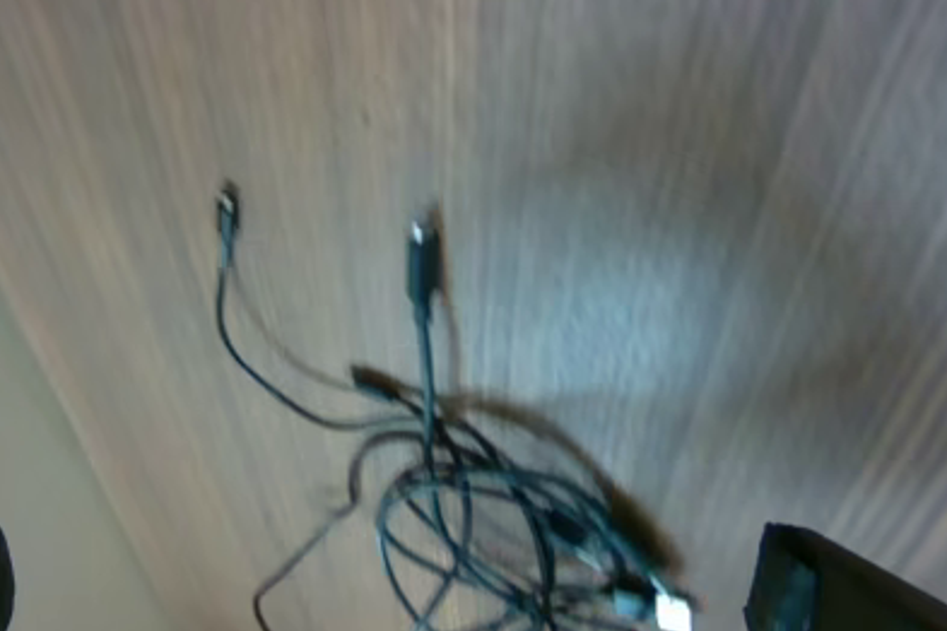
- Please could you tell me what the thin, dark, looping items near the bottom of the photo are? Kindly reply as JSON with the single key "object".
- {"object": "cables"}
- what correction lines the end effector up with the point at column 671, row 615? horizontal and vertical
Give it in inches.
- 4.4 inches to the right and 7.3 inches down.
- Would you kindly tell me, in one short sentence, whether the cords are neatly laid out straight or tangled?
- The cords are tangled together in loose loops.
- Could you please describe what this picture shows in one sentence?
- A blurry view of several dark cables with connectors, bunched together on a wood-grain surface, with dark parts of what is likely the gripper at the lower edges.
